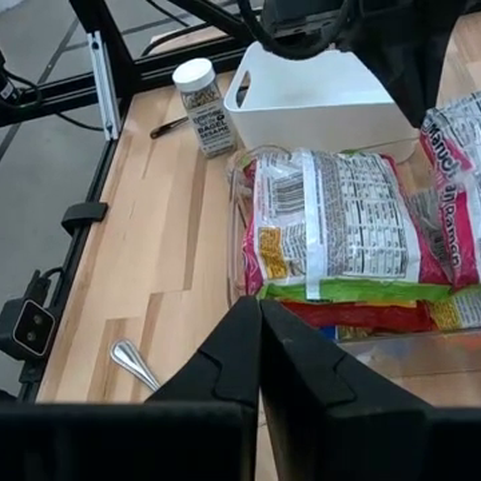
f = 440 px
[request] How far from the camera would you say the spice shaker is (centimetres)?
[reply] 43.8
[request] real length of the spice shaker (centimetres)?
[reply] 11.3
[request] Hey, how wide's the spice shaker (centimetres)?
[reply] 4.0
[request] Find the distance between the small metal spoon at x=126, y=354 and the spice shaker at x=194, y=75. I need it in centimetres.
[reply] 28.1
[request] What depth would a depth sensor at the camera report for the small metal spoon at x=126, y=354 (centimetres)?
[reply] 39.7
